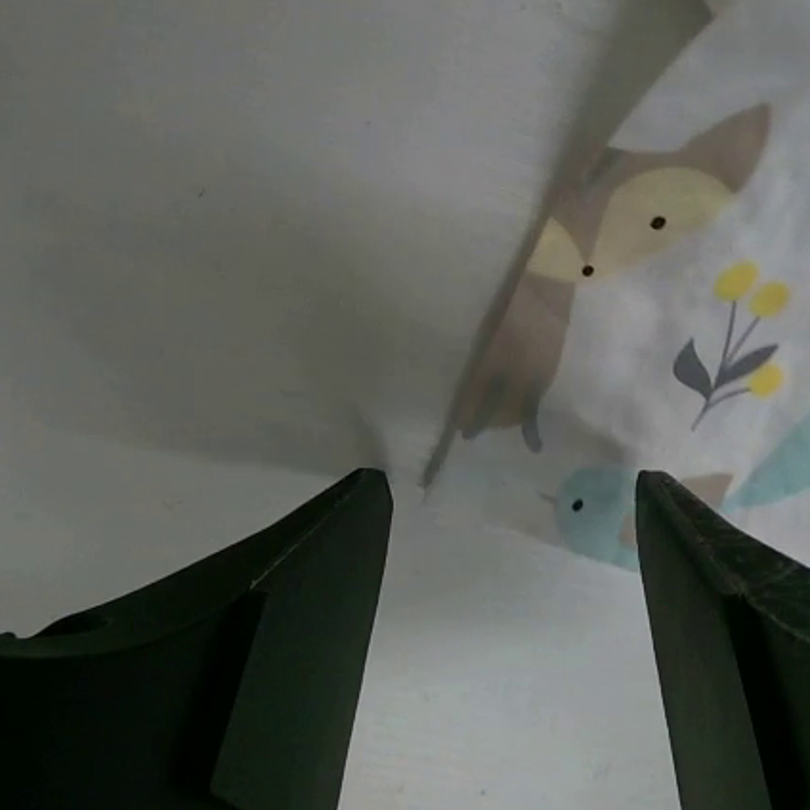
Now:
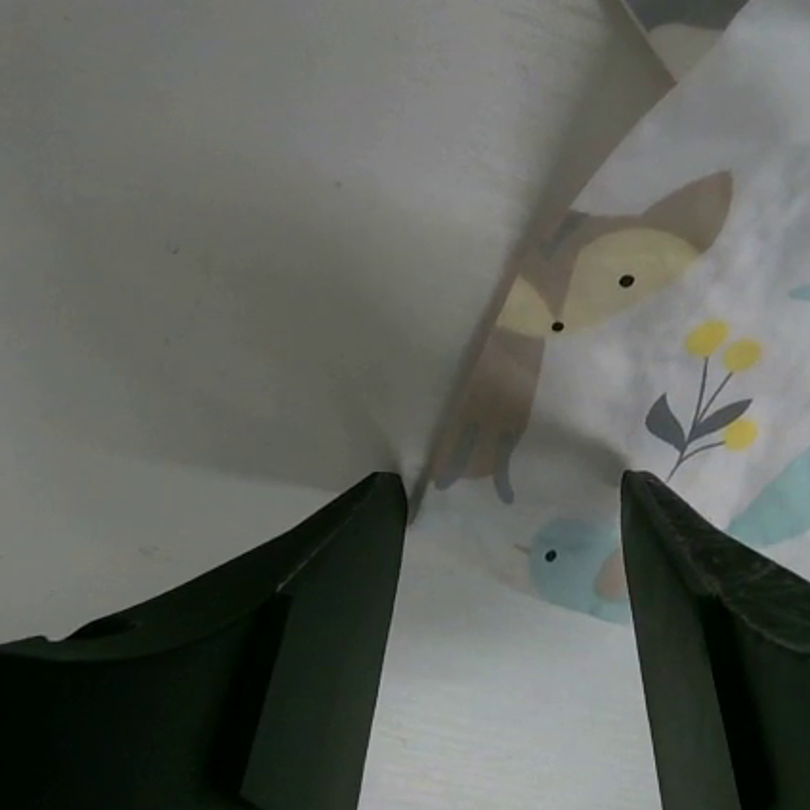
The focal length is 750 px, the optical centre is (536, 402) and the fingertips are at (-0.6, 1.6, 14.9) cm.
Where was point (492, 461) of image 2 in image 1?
[520, 410]
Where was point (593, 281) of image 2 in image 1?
[624, 223]
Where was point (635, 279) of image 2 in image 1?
[666, 221]
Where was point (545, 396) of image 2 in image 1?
[574, 342]
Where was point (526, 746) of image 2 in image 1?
[549, 698]
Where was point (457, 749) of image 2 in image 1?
[479, 704]
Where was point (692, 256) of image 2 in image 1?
[725, 197]
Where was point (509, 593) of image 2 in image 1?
[534, 544]
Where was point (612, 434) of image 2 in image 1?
[639, 382]
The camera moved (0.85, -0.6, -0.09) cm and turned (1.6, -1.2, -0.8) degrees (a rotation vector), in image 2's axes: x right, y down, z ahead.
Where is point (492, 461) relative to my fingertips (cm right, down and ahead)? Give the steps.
In image 1: (520, 410)
Lens distortion: small
Without the rotation = (520, 410) rotated by (-1.6, 1.2, 0.8) degrees = (535, 431)
Shift in x = 535 - 492 = 43 px
Pixels from centre = 535 - 536 = -1 px
Depth = (focal length * move right - pixels from centre * move ahead) / shift = (750 * 0.85 - (-1) * (-0.09)) / 43 = (637.5 - 0.09) / 43 = 637.41 / 43 = 14.8 cm
Right of the camera = (x - centre x) * depth / focal length = (492 - 536) * 14.8 / 750 = -0.9 cm
Down from the camera = (y - centre y) * depth / focal length = (461 - 402) * 14.8 / 750 = 1.2 cm
Offset = (right, down, depth) - fingertips = (-0.9, 1.2, 14.8) - (-0.6, 1.6, 14.9) = (-0.3, -0.4, -0.1) cm
If I closed now, would that point be between the fingertips? yes
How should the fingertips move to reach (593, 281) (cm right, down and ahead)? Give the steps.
In image 1: (624, 223)
Lens distortion: small
Without the rotation = (624, 223) rotated by (-1.6, 1.2, 0.8) degrees = (642, 246)
Shift in x = 642 - 593 = 49 px
Pixels from centre = 642 - 536 = 106 px
Depth = (focal length * move right - pixels from centre * move ahead) / shift = (750 * 0.85 - 106 * (-0.09)) / 49 = (637.5 - (-9.54)) / 49 = 647.04 / 49 = 13.2 cm
Right of the camera = (x - centre x) * depth / focal length = (593 - 536) * 13.2 / 750 = 1.0 cm
Down from the camera = (y - centre y) * depth / focal length = (281 - 402) * 13.2 / 750 = -2.1 cm
Offset = (right, down, depth) - fingertips = (1.0, -2.1, 13.2) - (-0.6, 1.6, 14.9) = (1.6, -3.7, -1.7) cm
If I closed now, would that point be between the fingertips? no
